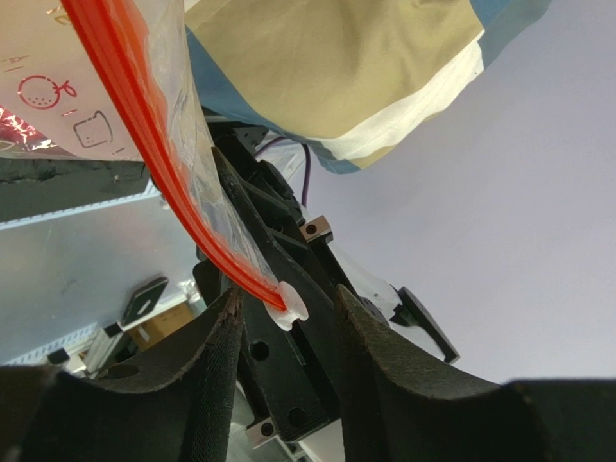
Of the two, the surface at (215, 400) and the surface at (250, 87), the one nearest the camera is the surface at (215, 400).
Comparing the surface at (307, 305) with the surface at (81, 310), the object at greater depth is the surface at (81, 310).
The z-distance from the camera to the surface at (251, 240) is 16.3 cm.
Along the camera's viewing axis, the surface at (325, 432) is 17.5 cm out.
